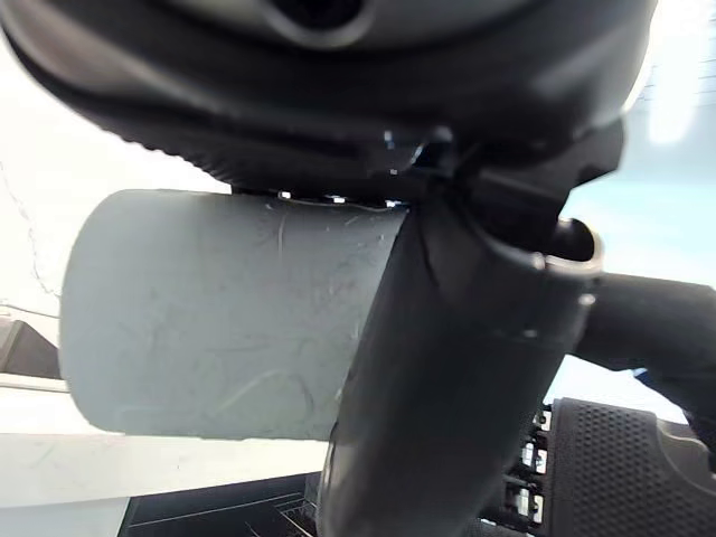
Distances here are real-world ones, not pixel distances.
Can you measure the spot at (636, 319) to the spot at (165, 215)? A rough figure will do.
0.12 m
need distance the spot at (327, 398) to the spot at (439, 454)
A rough figure will do.
0.03 m
Need the closer of the spot at (439, 454) and the spot at (636, 319) to the camera.
the spot at (439, 454)
